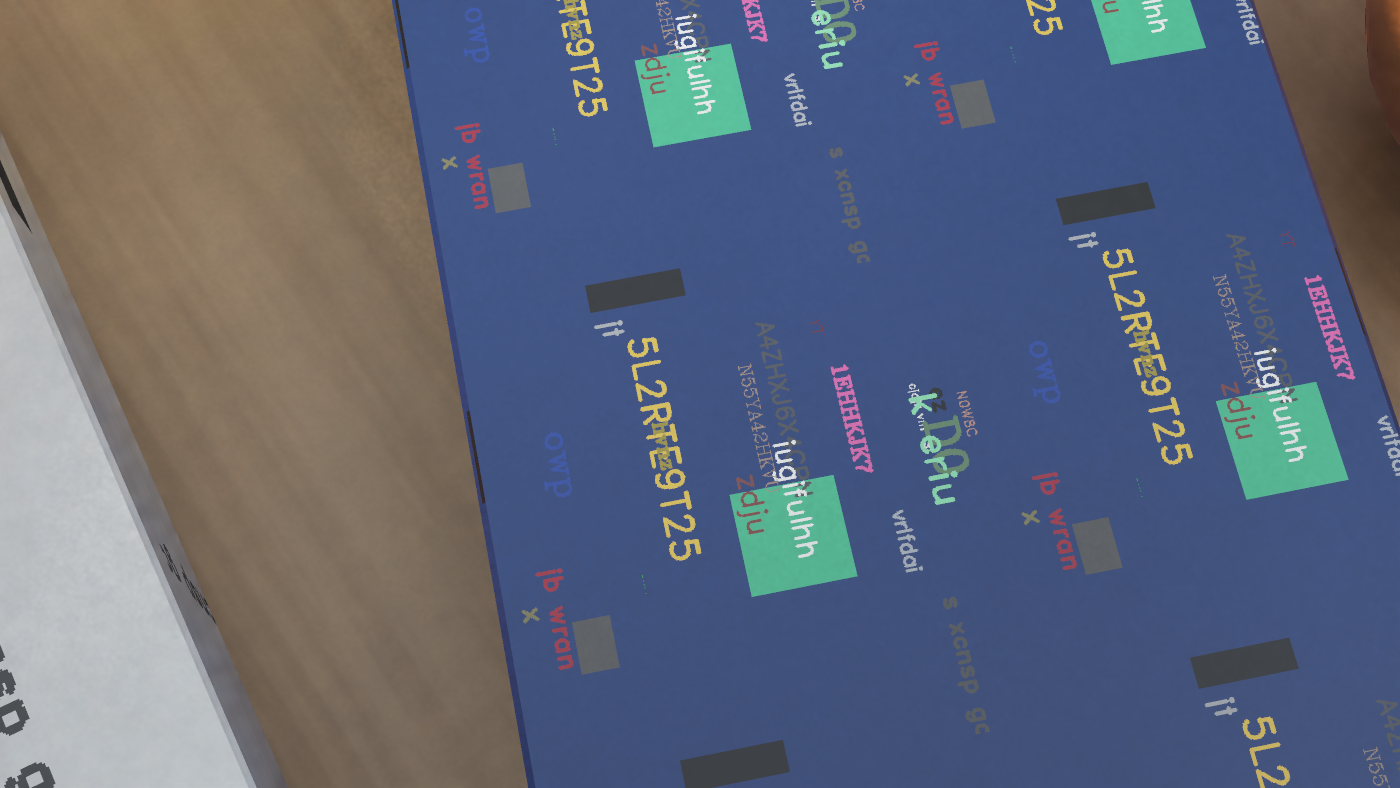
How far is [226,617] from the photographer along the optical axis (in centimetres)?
29.8

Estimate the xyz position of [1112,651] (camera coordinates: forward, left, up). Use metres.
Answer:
(0.229, -0.045, -0.028)

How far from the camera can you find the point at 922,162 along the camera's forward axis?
0.251 m

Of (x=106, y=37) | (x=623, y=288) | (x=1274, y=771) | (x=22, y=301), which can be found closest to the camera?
(x=1274, y=771)

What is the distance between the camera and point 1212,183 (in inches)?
9.83

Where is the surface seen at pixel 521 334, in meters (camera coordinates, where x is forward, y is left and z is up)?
(0.243, 0.021, 0.007)

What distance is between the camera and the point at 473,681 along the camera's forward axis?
0.967ft

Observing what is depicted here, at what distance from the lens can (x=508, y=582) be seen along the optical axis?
0.232m

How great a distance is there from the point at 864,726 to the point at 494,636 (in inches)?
3.34

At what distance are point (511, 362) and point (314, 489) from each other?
74 millimetres

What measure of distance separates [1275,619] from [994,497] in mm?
33

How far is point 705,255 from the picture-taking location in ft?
0.808

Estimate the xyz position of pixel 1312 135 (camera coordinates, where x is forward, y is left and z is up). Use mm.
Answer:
(326, -95, 40)

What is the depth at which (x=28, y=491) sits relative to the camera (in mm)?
265

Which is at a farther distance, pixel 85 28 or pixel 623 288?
pixel 85 28

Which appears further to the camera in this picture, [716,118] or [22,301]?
[22,301]

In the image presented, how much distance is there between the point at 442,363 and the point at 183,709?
0.248 ft

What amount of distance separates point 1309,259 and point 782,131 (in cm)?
6.4

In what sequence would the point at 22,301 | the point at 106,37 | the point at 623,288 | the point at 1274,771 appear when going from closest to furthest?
the point at 1274,771 < the point at 623,288 < the point at 22,301 < the point at 106,37

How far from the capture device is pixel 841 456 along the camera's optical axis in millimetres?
237

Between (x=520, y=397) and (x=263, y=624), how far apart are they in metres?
0.078

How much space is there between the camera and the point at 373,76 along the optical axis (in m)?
0.329
